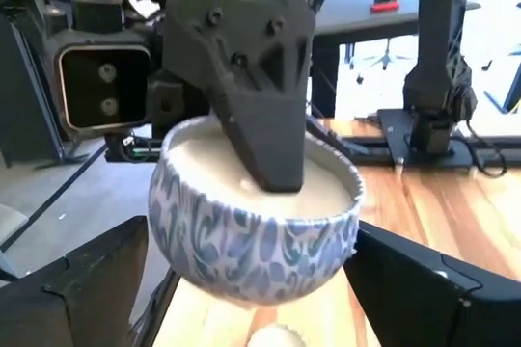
Am I, at my fingertips, closer than 3 in to the blue-patterned tealight cup seen at x=253, y=226? -> yes
